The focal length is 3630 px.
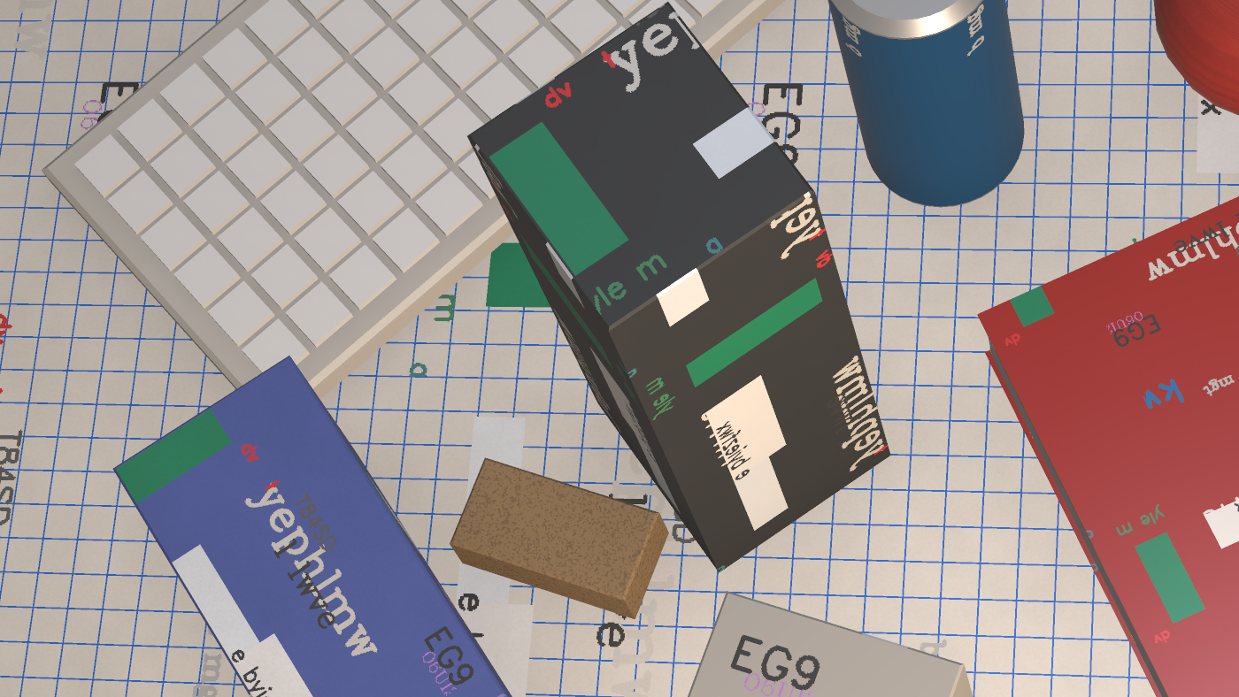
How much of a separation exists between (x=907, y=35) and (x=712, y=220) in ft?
0.432

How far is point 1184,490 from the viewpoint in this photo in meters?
1.113

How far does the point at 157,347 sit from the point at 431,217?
0.344 feet

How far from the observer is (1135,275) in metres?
1.141

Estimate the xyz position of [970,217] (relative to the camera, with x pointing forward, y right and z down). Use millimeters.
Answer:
(1195, 116, -43)

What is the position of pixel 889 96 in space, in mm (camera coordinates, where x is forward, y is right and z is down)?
(1120, 83, -78)

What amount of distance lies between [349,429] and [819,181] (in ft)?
0.580

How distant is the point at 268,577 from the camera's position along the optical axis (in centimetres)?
109.4

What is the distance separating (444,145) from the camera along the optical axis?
47.95 inches

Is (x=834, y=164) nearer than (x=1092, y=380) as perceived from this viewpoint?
No

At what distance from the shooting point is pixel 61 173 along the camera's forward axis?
48.89 inches

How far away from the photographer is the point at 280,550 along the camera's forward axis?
1.096m

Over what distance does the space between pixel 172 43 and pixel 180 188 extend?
2.64 inches

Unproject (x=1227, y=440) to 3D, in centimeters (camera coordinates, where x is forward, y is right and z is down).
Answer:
(111.7, 18.7, 2.8)

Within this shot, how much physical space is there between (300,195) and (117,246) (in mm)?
65

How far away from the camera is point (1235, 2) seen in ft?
3.714

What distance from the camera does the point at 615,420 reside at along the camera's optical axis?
1165mm

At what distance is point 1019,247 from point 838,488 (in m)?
0.102

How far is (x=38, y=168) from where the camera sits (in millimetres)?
1260
